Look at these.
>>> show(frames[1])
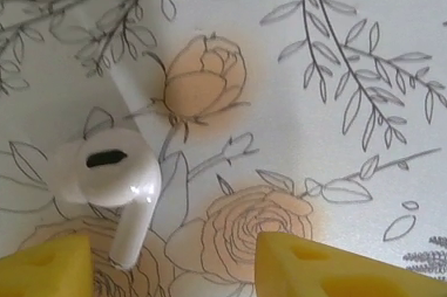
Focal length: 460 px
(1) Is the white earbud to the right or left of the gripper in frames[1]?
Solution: Left.
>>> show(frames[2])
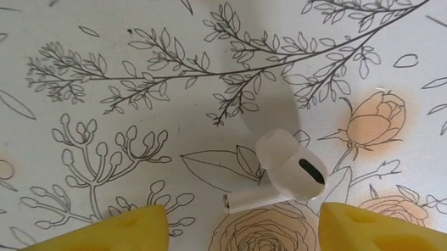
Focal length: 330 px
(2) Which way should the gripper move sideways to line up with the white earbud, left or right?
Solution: Right.
